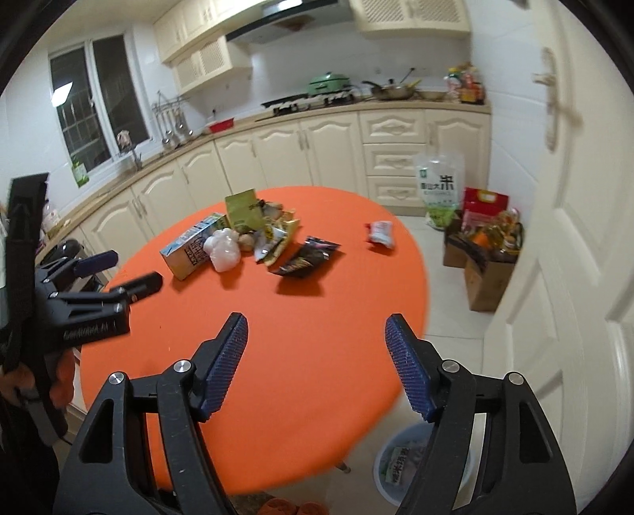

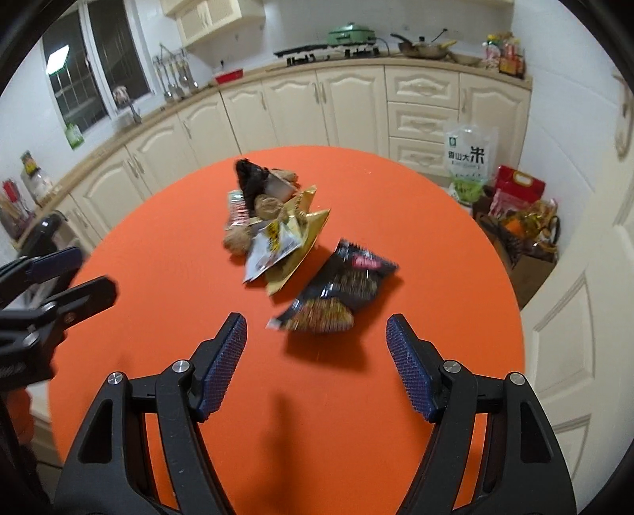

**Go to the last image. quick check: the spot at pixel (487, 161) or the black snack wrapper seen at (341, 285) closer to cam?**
The black snack wrapper seen at (341, 285).

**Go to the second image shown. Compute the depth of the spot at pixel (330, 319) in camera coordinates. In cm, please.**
~13.7 centimetres.

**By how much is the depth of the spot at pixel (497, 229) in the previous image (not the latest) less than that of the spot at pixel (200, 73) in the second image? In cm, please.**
93.1 centimetres.

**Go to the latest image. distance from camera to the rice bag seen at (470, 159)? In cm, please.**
~107.4 centimetres.

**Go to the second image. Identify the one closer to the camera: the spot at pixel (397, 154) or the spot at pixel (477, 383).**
The spot at pixel (477, 383).

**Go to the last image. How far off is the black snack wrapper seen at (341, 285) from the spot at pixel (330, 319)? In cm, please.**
~2.5 centimetres.

